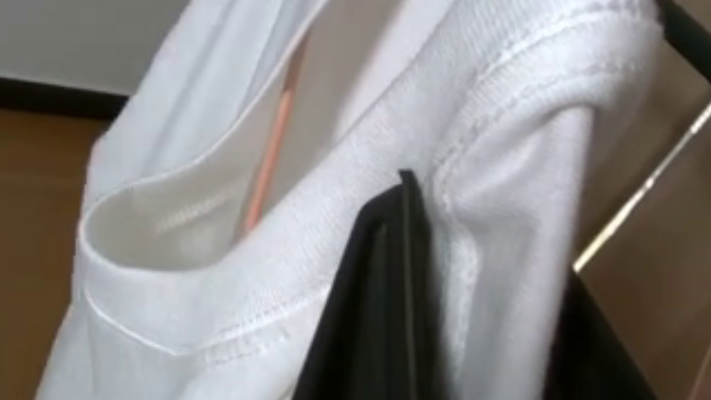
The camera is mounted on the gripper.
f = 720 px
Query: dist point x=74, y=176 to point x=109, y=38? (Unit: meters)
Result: Approximately 0.36 m
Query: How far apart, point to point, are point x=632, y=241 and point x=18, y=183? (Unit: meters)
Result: Approximately 1.46 m
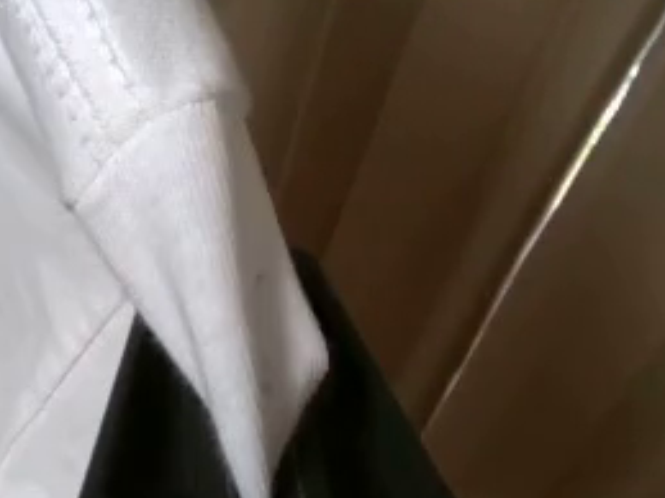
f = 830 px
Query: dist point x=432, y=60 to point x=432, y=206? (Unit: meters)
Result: Approximately 0.15 m
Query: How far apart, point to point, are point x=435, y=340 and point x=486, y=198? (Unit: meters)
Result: Approximately 0.19 m
